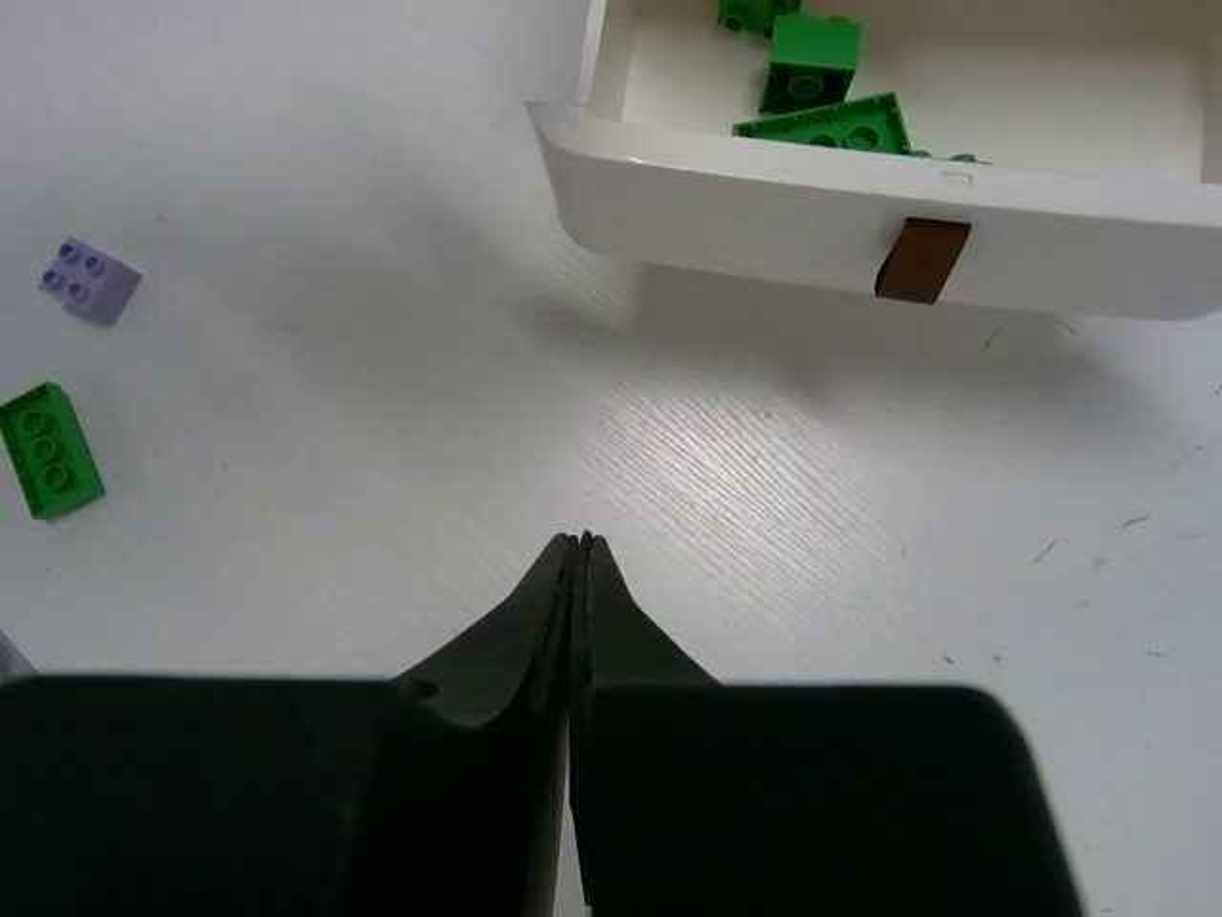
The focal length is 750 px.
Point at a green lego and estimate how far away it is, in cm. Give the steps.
Location: (44, 440)
Opposite edges: (14, 464), (83, 437)
Apparent size = sqrt((83 - 14)^2 + (464 - 437)^2) = 74 px
Real size: about 3.7 cm
Distance = focal length * real size / apparent size = 750 * 3.7 / 74 = 37.5 cm
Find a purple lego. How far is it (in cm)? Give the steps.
Location: (96, 285)
Opposite edges: (73, 310), (104, 255)
Apparent size = sqrt((104 - 73)^2 + (310 - 255)^2) = 63 px
Real size: about 3.3 cm
Distance = focal length * real size / apparent size = 750 * 3.3 / 63 = 39.3 cm
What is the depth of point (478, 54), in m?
0.408
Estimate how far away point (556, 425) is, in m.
0.369
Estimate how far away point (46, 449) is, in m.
0.377
